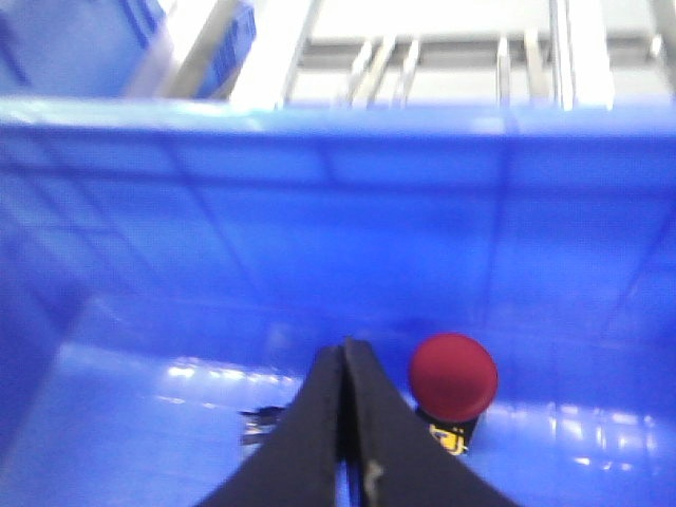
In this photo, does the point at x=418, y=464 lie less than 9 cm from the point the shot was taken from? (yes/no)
Yes.

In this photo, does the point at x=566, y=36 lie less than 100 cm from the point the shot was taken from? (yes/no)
Yes.

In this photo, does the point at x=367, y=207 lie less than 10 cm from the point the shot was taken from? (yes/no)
No.

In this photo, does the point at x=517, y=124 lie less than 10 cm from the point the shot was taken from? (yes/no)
No.

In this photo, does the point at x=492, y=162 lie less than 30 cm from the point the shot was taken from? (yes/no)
Yes.

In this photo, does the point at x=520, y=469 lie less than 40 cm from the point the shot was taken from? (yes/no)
Yes.

